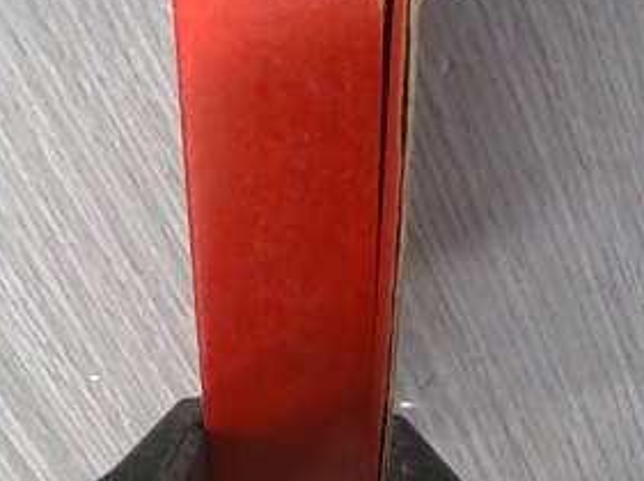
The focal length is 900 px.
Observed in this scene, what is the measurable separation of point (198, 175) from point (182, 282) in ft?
0.349

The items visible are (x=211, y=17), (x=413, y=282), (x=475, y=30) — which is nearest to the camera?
(x=211, y=17)

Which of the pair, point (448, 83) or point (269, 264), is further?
point (448, 83)

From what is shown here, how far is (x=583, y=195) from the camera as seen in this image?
0.191 meters

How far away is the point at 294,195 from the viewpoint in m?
0.105

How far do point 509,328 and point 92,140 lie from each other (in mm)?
102

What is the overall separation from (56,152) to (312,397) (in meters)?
0.110

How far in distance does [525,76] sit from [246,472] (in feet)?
0.337

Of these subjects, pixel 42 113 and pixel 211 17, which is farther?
pixel 42 113

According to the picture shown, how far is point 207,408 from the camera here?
11.9 cm

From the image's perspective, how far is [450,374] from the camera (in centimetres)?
20.9

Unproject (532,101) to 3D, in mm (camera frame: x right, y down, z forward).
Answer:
(43, -28, 185)

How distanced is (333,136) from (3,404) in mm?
160

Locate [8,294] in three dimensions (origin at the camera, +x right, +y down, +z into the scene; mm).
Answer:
(-76, 13, 215)

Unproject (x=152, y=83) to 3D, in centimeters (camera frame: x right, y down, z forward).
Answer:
(-3.6, -3.3, 19.3)

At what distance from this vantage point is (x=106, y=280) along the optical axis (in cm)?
21.1

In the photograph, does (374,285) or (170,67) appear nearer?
(374,285)

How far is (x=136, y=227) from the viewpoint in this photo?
20.5cm

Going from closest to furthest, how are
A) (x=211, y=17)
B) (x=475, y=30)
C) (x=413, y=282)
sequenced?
(x=211, y=17), (x=475, y=30), (x=413, y=282)

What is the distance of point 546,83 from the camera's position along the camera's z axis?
0.602 feet

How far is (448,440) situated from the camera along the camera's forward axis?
216mm

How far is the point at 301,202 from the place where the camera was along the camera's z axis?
0.105 m

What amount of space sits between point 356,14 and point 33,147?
126 millimetres
